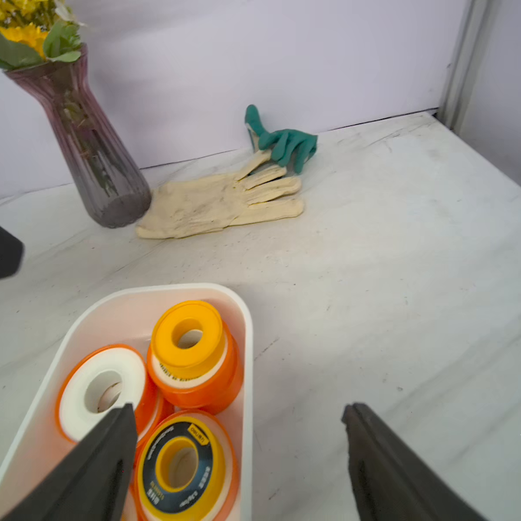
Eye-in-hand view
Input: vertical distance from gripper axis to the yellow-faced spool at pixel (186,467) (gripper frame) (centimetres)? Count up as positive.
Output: -12.2
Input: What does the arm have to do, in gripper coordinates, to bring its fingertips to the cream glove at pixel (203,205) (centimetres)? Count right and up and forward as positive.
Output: [-5.2, -5.0, 37.4]
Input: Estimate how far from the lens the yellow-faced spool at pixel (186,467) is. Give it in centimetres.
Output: 19.9
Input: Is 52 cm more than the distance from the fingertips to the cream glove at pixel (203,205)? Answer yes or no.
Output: Yes.
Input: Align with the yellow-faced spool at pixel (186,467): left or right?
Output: left
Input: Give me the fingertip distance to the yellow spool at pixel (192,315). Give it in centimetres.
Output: 15.1
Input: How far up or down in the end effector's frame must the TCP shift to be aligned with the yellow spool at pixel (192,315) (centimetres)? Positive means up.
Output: -6.2
